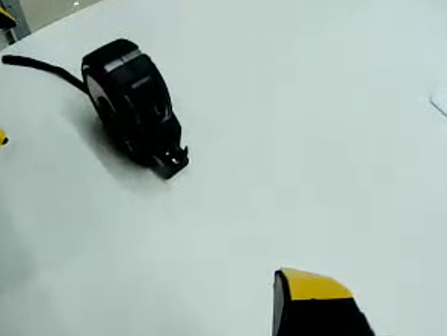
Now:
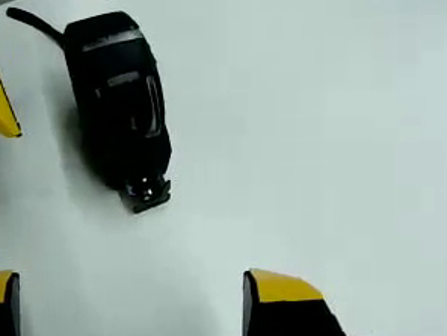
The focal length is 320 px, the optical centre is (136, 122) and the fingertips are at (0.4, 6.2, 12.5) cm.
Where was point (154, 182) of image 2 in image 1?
[174, 152]
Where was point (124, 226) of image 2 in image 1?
[161, 191]
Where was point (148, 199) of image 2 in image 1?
[175, 165]
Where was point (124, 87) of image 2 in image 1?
[143, 87]
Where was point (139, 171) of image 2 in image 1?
[161, 148]
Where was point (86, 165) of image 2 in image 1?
[120, 157]
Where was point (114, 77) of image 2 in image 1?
[135, 83]
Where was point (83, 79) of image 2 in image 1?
[112, 91]
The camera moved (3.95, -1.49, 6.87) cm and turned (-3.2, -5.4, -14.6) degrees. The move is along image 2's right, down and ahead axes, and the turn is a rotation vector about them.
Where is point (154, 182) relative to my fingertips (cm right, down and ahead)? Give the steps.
Match in image 1: (174, 152)
Lens distortion: small
Without the rotation = (174, 152) rotated by (3.2, 5.4, 14.6) degrees = (198, 147)
Parallax in x = 198 - 154 = 44 px
Pixels from centre = 198 - 136 = 62 px
Depth = (focal length * move right - pixels from centre * move ahead) / parallax = (320 * 3.95 - 62 * 6.87) / 44 = (1264 - 425.94) / 44 = 838.06 / 44 = 19.0 cm
Right of the camera = (x - centre x) * depth / focal length = (154 - 136) * 19.0 / 320 = 1.1 cm
Down from the camera = (y - centre y) * depth / focal length = (182 - 122) * 19.0 / 320 = 3.6 cm
From the fingertips = (right, down, depth) - fingertips = (1.1, 3.6, 19.0) - (0.4, 6.2, 12.5) = (0.7, -2.6, 6.5) cm
Would the fingertips close on that exact spot? no
